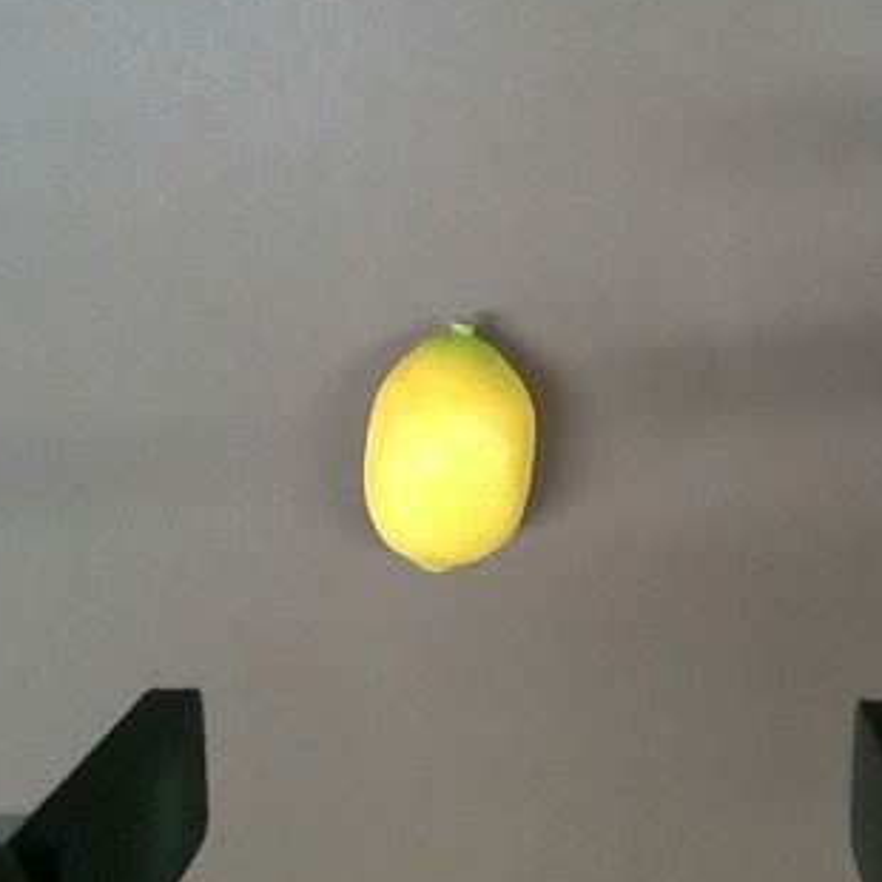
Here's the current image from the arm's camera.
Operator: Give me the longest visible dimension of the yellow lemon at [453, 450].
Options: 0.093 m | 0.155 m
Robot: 0.093 m
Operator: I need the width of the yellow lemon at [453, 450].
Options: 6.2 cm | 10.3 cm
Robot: 6.2 cm
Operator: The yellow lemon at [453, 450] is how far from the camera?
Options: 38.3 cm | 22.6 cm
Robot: 38.3 cm
